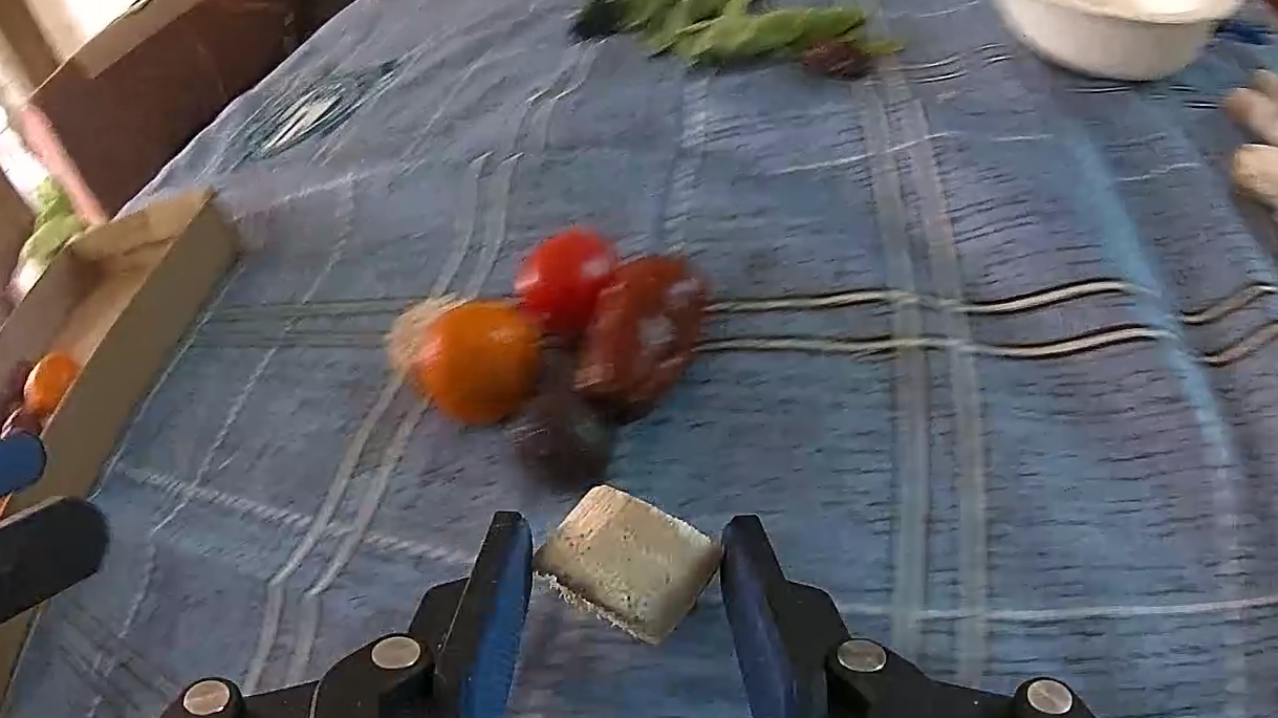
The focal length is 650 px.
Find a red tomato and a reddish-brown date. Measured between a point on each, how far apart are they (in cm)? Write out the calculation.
Red tomato: pixel (565, 273), depth ≈ 17.6 cm
Reddish-brown date: pixel (644, 328), depth ≈ 16.0 cm
Offset in the image plane ≈ 2.7 cm
Depth offset = 17.6 − 16.0 = 1.6 cm
Straight-line distance = √(offset in the image plane² + depth offset²) = √(2.7² + 1.6²) = 3.1 cm
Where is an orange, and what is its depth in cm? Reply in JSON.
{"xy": [479, 360], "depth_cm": 16.2}
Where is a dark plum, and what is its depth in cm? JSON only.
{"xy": [565, 435], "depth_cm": 15.1}
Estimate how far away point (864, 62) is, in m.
0.247
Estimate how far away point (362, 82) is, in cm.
42.1
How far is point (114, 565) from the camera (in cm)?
17.8
